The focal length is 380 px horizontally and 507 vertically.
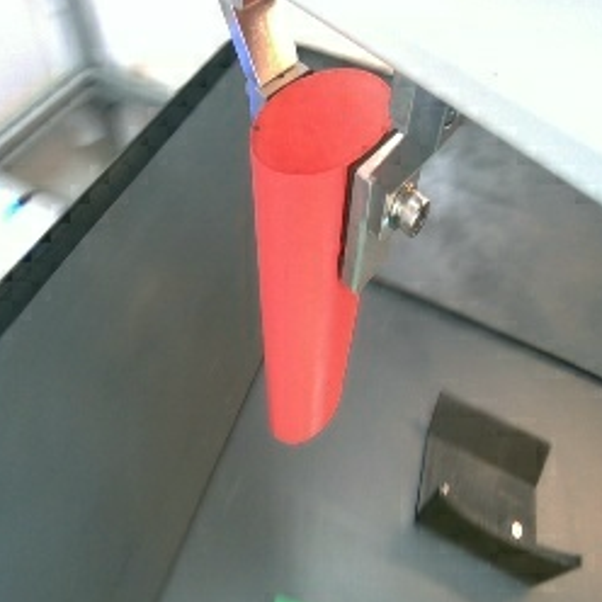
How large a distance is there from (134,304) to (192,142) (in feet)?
0.52

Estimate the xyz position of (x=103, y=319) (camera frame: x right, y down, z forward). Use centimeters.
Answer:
(-17.5, 1.2, 33.2)

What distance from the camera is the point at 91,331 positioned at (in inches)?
12.72

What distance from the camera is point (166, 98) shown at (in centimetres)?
75.3

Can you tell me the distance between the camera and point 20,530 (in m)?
0.27

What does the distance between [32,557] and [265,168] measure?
29.6 centimetres

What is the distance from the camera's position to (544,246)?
1.609 feet

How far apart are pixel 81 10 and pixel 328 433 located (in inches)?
30.83

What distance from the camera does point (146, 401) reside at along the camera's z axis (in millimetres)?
352

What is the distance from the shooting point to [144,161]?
0.40m

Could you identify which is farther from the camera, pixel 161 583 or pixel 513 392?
pixel 513 392

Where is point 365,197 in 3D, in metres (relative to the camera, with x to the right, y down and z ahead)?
(0.021, -0.025, 0.122)

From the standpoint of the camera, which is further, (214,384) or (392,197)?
(214,384)

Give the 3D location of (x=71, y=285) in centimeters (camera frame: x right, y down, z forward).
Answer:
(-19.4, -1.0, 31.6)

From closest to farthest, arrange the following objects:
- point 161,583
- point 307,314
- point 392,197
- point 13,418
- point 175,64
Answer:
point 392,197
point 307,314
point 13,418
point 161,583
point 175,64

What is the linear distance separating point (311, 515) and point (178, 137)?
0.34 meters

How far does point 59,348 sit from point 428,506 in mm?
342

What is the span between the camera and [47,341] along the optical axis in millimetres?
298

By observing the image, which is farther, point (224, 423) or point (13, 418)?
point (224, 423)

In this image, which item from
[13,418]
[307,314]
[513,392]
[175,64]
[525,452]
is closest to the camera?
[307,314]

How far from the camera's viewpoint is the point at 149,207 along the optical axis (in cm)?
37.7

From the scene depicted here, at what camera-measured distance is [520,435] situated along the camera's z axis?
16.13 inches

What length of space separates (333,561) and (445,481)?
137mm
